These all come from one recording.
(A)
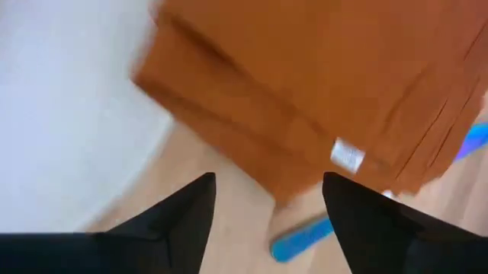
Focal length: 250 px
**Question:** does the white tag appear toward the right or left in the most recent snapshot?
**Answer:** right

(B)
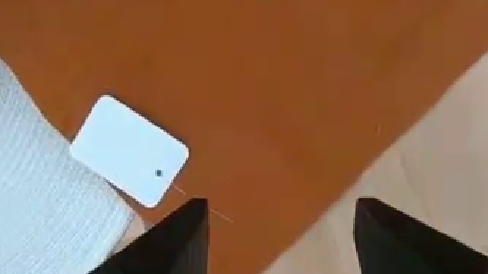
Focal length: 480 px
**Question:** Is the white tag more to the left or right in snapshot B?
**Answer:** left

